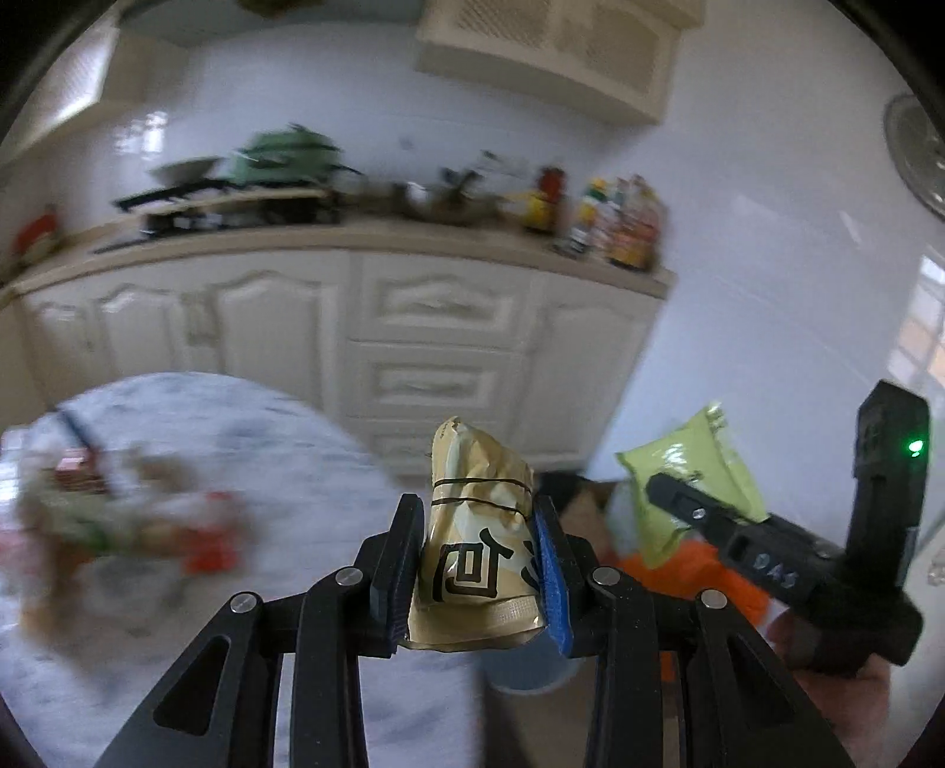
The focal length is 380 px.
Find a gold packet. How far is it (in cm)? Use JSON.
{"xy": [477, 579], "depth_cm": 9.1}
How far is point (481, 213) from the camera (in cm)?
84.2
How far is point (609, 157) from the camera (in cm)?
107.7
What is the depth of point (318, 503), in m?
0.267
